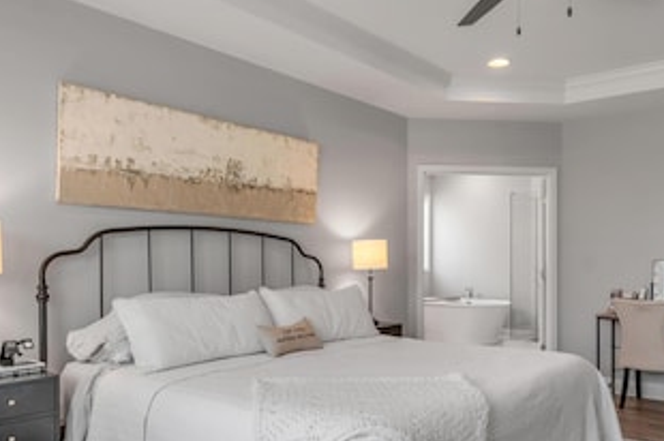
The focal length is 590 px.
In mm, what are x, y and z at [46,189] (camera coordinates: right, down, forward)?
(-1429, -136, 3129)

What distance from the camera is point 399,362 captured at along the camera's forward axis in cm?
282

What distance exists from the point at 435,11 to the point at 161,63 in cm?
164

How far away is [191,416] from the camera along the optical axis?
2193 millimetres

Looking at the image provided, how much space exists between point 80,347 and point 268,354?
919 millimetres

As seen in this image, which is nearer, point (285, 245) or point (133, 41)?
point (133, 41)

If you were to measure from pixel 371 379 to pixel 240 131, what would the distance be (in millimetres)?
2140

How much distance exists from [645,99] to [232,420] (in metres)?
4.28

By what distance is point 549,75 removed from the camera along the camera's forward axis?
15.5 ft

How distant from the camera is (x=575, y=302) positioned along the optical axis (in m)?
5.38

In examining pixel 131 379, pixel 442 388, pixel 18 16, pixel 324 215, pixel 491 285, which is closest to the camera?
pixel 442 388

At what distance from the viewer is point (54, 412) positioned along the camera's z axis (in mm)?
2538

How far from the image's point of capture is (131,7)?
3.33 metres

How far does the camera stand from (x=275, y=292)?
3613 mm

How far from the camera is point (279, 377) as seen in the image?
247 cm

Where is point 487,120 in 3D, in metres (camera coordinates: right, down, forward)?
(1.46, -0.90, 5.50)

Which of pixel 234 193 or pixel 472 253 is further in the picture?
pixel 472 253

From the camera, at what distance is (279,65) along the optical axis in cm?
415

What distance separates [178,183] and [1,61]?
104 cm

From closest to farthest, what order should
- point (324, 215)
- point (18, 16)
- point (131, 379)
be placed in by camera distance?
point (131, 379) < point (18, 16) < point (324, 215)

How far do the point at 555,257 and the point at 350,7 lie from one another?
319cm

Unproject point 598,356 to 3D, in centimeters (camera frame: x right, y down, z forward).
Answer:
(246, 126, 515)

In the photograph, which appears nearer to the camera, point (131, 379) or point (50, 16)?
point (131, 379)
